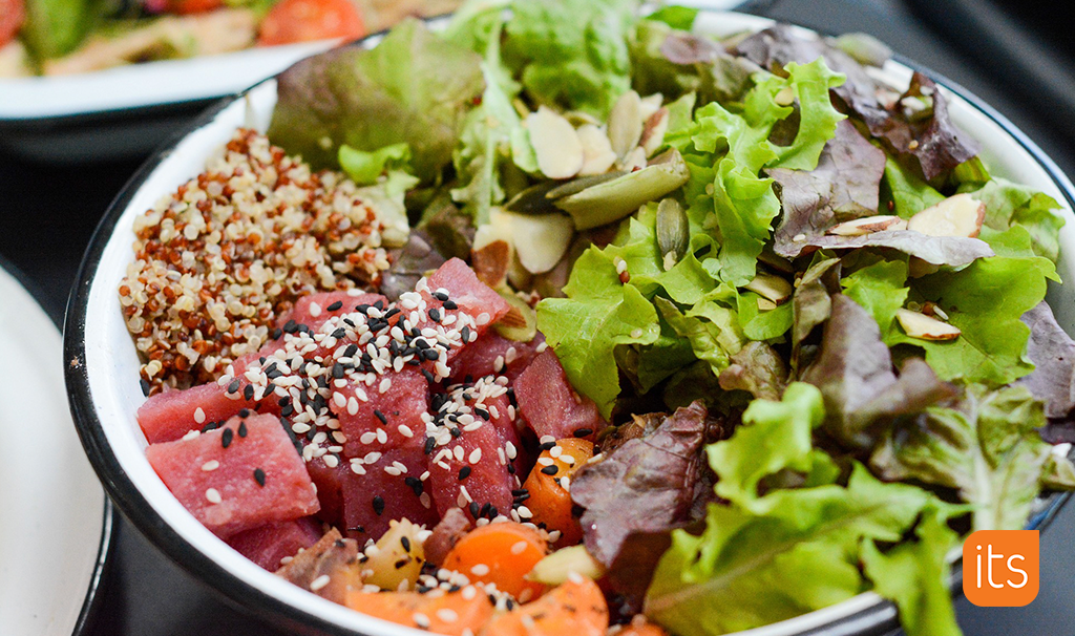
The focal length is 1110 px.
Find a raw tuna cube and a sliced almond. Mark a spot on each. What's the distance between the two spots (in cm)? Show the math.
Raw tuna cube: pixel (237, 474), depth ≈ 20.4 cm
Sliced almond: pixel (566, 566), depth ≈ 19.3 cm
Offset across the image ≈ 6.2 cm
Depth offset = 20.4 − 19.3 = 1.1 cm
Distance = √(offset across the image² + depth offset²) = √(6.2² + 1.1²) = 6.3 cm
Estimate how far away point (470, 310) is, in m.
0.23
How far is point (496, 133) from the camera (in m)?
0.27
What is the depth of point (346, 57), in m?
0.27
